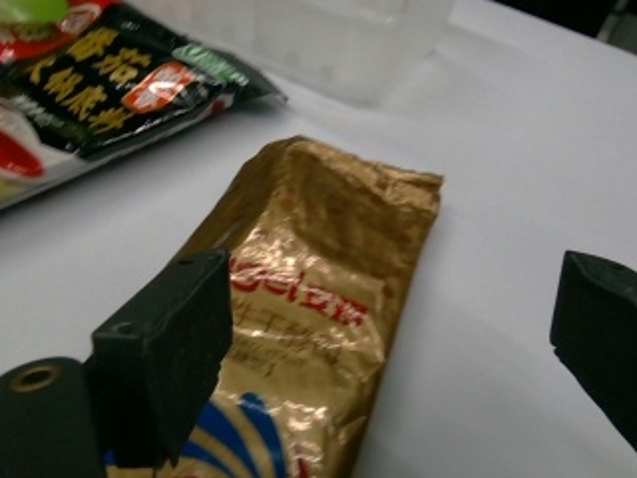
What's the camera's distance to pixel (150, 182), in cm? That's 21.0 centimetres.
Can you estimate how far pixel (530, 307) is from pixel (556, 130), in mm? The distance is about 155 millimetres.
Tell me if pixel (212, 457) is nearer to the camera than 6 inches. Yep.
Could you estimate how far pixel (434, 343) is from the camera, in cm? The depth is 16.2 centimetres.
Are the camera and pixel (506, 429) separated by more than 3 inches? Yep.
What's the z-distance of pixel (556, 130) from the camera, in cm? It's 27.4 centimetres away.
